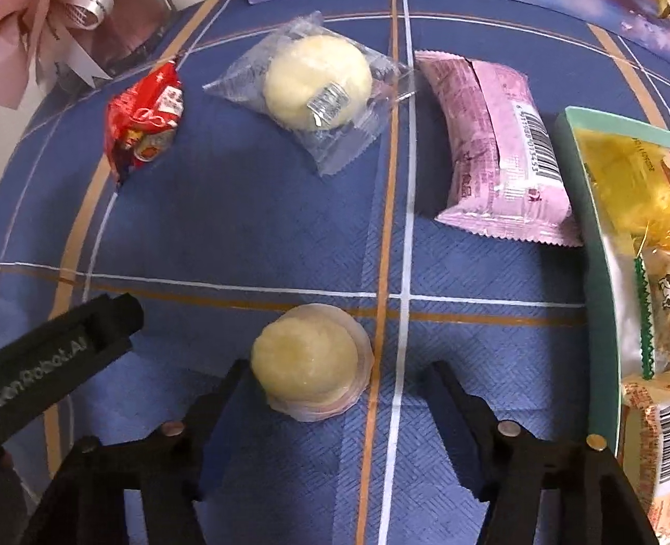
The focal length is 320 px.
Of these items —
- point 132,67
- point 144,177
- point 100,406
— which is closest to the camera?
point 100,406

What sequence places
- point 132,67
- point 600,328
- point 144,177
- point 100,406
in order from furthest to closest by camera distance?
1. point 132,67
2. point 144,177
3. point 100,406
4. point 600,328

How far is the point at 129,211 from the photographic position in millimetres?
175

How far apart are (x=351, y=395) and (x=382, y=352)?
21mm

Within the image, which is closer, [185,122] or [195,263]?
[195,263]

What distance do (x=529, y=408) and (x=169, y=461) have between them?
12.9 centimetres

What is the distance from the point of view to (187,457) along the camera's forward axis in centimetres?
6.4

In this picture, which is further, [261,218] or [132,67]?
[132,67]

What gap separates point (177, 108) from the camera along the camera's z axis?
16.3 cm

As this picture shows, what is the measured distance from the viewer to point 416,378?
0.119 metres

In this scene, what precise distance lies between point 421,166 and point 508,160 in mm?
50

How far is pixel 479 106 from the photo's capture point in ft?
0.362

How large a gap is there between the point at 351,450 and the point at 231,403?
0.056m

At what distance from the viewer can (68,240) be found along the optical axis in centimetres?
18.4

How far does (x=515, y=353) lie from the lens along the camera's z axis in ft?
0.371

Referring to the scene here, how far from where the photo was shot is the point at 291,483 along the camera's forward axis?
11.3 centimetres

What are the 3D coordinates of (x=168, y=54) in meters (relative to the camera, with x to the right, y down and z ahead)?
(-0.171, -0.224, 0.238)

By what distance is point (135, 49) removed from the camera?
0.244 meters

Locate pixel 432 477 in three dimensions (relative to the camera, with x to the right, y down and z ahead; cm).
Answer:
(3.9, 8.2, 10.5)

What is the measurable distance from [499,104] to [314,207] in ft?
0.319

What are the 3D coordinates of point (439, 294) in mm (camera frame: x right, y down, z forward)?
(43, 9, 126)

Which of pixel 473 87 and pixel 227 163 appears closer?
pixel 473 87

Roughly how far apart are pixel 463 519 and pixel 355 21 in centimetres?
32.0
